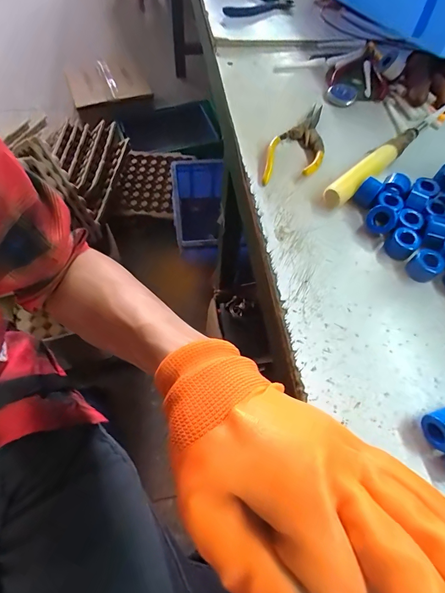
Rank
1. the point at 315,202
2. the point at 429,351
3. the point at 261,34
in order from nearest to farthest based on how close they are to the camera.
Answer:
the point at 429,351 → the point at 315,202 → the point at 261,34

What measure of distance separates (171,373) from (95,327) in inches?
4.61

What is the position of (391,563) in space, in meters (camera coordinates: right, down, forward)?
(0.069, 0.108, 0.135)

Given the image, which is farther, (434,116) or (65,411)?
(434,116)

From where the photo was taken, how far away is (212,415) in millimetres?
182

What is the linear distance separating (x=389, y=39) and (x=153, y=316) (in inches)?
28.56

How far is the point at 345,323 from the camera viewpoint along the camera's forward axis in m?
0.295

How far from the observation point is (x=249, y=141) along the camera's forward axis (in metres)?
0.415

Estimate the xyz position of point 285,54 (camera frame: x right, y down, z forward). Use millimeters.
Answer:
(108, -415, 573)

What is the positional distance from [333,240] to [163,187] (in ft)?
3.442

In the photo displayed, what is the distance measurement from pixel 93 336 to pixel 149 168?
3.881 ft

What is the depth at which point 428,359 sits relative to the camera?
0.286 meters

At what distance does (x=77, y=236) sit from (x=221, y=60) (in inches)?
14.60

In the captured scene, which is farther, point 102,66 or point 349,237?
point 102,66

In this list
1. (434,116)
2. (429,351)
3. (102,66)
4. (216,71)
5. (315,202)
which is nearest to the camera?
(429,351)

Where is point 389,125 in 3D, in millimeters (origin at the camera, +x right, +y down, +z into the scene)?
(247, -254, 495)

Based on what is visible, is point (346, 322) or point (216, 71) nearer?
point (346, 322)

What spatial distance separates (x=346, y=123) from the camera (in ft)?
1.643

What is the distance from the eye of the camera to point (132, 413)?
0.962 meters

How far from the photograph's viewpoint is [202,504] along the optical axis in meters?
0.159

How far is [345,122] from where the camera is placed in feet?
1.639

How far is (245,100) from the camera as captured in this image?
0.466 m

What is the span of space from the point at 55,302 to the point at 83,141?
1.223 m
